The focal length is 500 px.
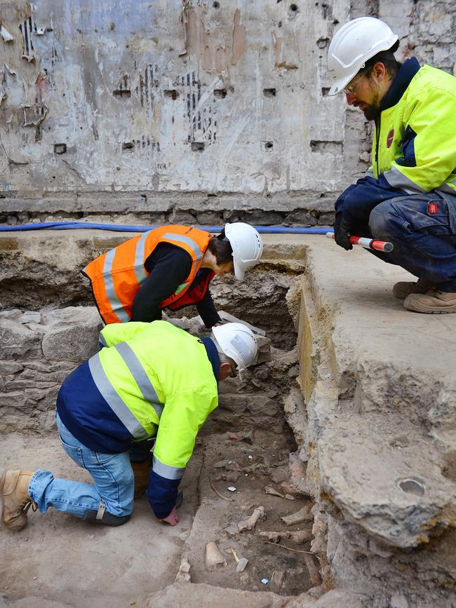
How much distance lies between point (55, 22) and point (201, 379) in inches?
180

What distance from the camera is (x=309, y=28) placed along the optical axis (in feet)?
16.7

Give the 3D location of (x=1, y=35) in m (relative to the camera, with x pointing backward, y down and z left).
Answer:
(-5.32, -2.84, 2.40)

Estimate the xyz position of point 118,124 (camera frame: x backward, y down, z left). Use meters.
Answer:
(-5.38, -1.92, 1.17)

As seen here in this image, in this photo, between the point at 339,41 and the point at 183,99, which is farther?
the point at 183,99

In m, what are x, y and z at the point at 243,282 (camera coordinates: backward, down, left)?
(-4.44, -0.19, -0.13)

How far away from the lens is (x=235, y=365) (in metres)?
2.84

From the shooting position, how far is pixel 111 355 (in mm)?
2596

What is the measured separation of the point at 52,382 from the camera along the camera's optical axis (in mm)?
3836

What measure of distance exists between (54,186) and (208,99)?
76.4 inches

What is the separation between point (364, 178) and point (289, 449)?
2.04 meters

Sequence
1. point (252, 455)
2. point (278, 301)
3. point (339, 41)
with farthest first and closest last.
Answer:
point (278, 301) > point (252, 455) > point (339, 41)

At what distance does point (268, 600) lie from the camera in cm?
199

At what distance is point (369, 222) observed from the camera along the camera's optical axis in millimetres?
2385

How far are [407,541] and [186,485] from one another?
2.09 m

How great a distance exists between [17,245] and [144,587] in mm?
3433

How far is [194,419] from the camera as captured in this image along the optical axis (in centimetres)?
254

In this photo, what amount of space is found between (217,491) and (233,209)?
3227 mm

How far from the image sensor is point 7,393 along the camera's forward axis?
3838 millimetres

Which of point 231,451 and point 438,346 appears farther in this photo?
point 231,451

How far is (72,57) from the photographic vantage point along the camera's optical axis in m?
5.30

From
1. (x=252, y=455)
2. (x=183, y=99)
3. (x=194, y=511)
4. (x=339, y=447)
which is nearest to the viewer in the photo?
(x=339, y=447)

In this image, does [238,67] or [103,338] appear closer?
[103,338]
